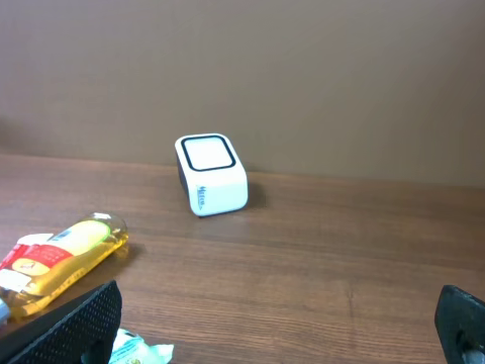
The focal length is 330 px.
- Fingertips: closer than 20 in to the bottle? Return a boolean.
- True
